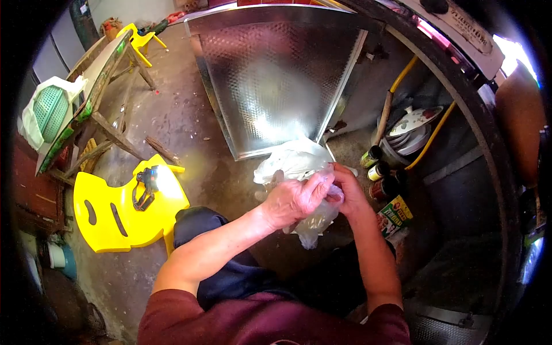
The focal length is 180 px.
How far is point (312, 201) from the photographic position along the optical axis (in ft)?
0.93

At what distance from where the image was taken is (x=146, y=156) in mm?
792

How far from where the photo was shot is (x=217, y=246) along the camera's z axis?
0.868ft

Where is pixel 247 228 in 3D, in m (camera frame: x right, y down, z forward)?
(-0.061, 0.098, 0.290)

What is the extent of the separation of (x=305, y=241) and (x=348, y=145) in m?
0.54

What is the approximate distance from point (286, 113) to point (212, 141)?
0.43 m

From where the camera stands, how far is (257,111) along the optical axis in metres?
0.66

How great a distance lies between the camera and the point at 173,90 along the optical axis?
38.90 inches

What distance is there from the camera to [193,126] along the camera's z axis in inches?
35.30

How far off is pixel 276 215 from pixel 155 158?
21.33 inches

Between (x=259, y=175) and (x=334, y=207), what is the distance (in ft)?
0.65

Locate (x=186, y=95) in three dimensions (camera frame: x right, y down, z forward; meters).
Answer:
(-0.647, -0.512, 0.984)

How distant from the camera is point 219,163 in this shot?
2.732ft

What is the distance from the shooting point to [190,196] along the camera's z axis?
2.532ft

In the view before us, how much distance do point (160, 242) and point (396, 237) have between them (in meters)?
1.04

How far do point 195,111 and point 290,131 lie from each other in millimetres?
637

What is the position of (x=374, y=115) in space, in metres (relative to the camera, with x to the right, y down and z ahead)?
(0.424, -0.259, 0.709)

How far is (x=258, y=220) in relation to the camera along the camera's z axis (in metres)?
0.30
